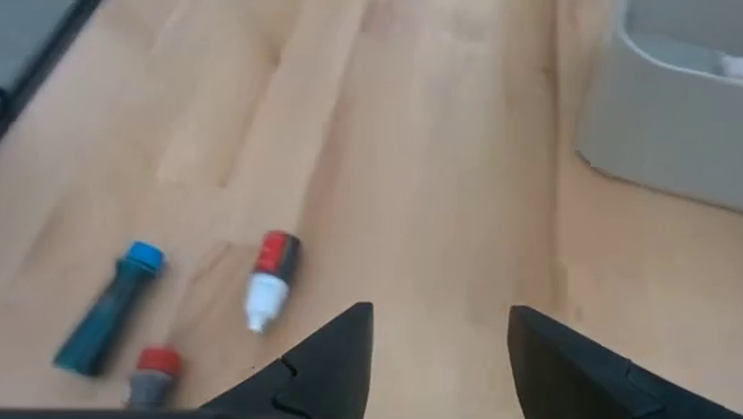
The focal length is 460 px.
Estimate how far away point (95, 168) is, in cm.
26.5
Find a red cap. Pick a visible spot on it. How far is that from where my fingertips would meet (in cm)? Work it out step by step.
Where the fingertips would meet: pixel (452, 319), depth ≈ 10.9 cm
Red cap: pixel (161, 359), depth ≈ 19.9 cm
Ahead = object depth − fingertip depth = 19.9 − 10.9 = 9.0 cm
Right of the fingertips ≈ -11.9 cm
Down from the fingertips ≈ 3.3 cm
Total distance = √(ahead² + right² + down²) = √(9.0² + (-11.9)² + 3.3²) = 15.3 cm
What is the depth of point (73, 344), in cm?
20.0
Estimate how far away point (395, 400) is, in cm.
20.4
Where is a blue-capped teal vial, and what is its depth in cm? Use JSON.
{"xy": [86, 349], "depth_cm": 20.0}
